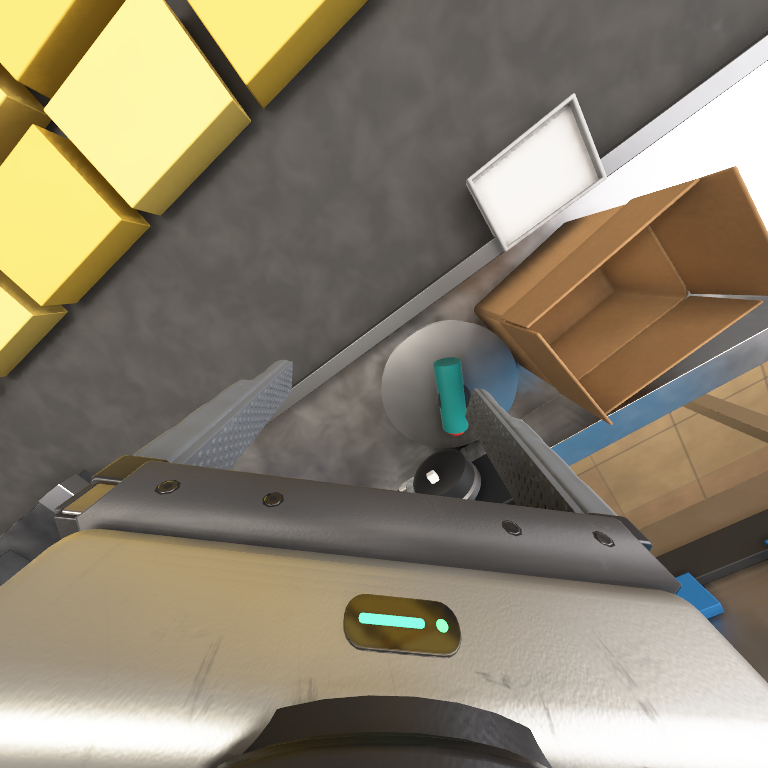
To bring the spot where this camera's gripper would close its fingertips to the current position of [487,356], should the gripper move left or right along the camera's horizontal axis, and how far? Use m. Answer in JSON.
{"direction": "right", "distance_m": 0.161}

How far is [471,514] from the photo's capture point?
73 mm

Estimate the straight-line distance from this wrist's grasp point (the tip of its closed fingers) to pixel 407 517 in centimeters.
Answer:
14.2

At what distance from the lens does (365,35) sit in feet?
1.11

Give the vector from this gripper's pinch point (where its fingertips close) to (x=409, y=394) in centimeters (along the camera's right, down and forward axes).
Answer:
(4.2, 1.2, 25.4)

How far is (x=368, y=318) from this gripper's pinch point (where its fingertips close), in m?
0.27

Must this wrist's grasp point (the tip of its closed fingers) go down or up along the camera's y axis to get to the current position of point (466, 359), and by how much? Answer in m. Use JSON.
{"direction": "up", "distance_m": 0.042}

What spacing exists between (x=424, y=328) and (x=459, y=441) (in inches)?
8.15

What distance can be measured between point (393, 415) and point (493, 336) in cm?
20.0

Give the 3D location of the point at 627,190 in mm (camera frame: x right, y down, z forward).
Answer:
(344, -273, 406)

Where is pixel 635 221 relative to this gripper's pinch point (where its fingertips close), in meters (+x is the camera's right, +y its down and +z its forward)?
(0.236, -0.156, 0.060)

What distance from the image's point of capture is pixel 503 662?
0.04m

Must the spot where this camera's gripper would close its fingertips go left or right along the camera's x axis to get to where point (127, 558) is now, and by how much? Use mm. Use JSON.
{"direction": "left", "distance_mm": 43}

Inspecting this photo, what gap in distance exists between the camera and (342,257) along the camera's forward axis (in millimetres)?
423

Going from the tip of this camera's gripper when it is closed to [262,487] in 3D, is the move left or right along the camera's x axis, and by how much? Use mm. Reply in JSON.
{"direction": "left", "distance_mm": 29}

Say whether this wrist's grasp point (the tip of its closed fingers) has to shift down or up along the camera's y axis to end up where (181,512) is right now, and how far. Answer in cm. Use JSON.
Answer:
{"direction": "down", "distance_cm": 2.3}

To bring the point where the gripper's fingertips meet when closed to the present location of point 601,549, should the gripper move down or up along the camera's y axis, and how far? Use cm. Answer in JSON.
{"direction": "down", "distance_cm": 3.5}

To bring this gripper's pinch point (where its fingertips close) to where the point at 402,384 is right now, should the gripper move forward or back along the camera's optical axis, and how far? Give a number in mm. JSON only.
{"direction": "forward", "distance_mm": 249}

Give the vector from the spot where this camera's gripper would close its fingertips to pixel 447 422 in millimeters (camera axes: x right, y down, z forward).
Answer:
(98, 54, 230)

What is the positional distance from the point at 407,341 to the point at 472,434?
0.651 feet
